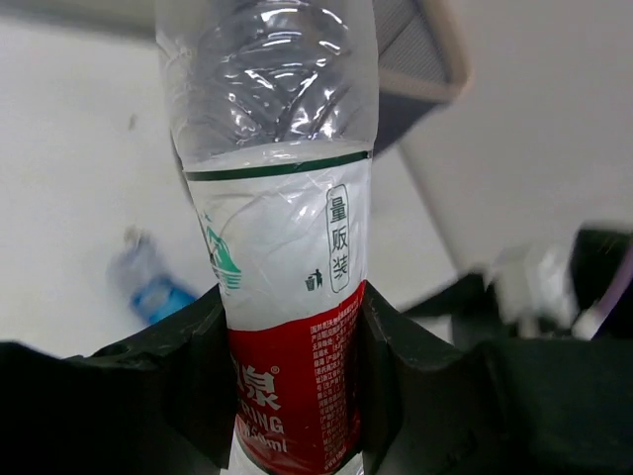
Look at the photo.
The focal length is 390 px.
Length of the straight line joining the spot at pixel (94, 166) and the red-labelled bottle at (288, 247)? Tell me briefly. Looks like 472 mm.
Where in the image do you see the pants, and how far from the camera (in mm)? This photo doesn't show any pants.
